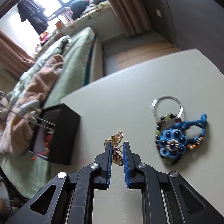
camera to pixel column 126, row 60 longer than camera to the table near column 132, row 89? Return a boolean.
True
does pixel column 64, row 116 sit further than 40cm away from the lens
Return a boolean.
False
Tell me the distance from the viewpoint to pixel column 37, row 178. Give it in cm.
Its depth is about 21.0cm.
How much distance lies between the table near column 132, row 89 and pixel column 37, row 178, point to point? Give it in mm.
Estimated: 358mm.
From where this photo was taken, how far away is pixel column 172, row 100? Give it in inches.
It's about 6.2in away.
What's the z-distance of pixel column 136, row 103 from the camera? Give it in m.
I'd estimate 0.188m.
